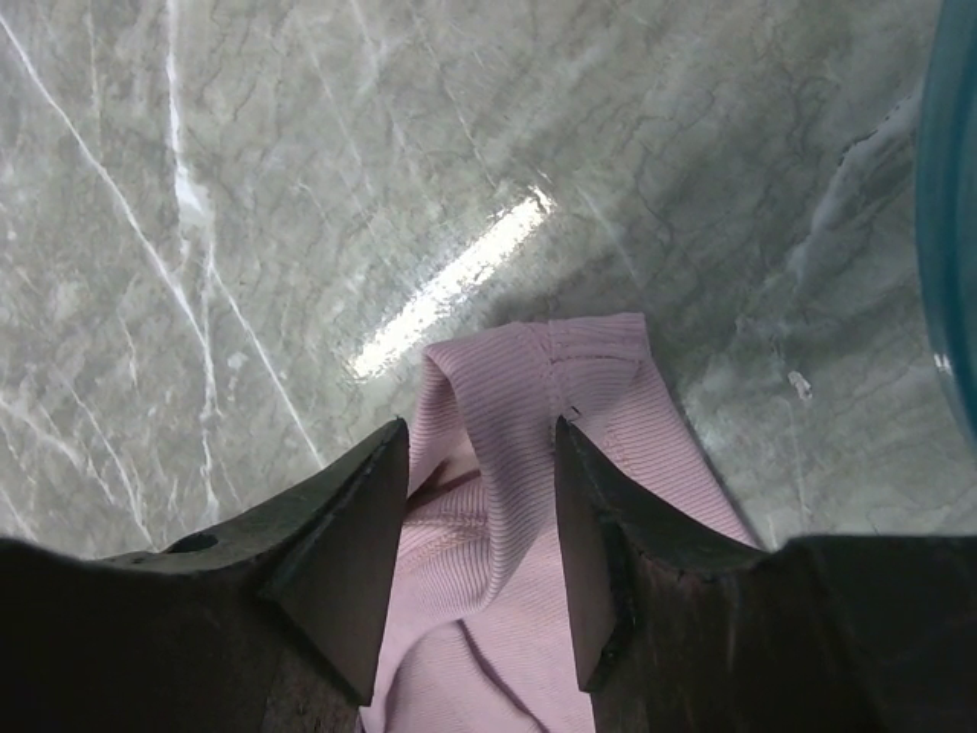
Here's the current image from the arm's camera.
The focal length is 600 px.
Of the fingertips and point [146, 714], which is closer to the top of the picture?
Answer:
The fingertips.
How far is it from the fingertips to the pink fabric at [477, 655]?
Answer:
11.4 cm.
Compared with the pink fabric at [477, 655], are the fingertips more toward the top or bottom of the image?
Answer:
Top.
